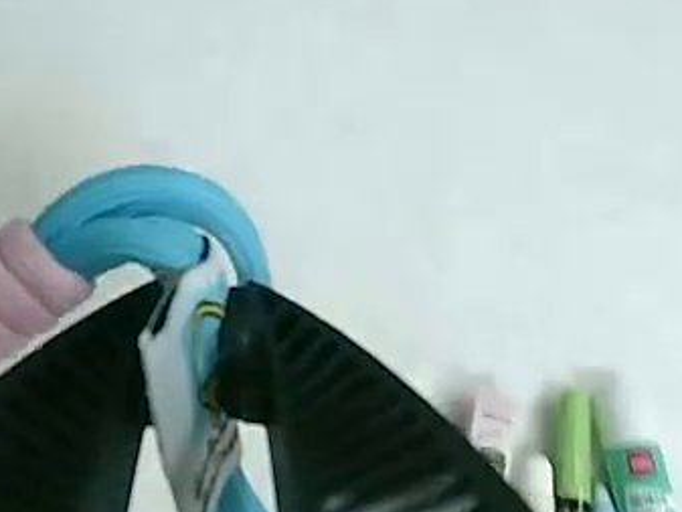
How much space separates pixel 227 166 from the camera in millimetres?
387

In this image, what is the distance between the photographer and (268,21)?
1.410 ft

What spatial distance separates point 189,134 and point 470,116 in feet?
0.423

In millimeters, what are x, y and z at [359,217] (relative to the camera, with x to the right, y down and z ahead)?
(8, -16, 385)

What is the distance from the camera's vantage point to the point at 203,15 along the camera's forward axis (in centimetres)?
42.6

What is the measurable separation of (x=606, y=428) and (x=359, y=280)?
0.349 feet

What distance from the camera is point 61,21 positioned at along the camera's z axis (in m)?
0.412

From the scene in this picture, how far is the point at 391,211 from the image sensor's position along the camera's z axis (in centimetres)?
38.9

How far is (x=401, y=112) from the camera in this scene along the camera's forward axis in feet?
1.363

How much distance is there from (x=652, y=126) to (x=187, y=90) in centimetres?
21.5

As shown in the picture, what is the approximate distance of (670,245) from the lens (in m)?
0.403

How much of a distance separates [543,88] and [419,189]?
0.287 feet

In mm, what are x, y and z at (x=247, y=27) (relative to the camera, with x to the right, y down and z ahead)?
(-44, -109, 427)

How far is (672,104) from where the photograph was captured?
0.441 meters

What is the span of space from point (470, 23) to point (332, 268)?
15.6 cm

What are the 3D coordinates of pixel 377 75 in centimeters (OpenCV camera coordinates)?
(1.7, -8.4, 42.3)

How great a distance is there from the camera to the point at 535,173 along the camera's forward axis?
0.410 metres

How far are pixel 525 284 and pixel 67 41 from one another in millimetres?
230
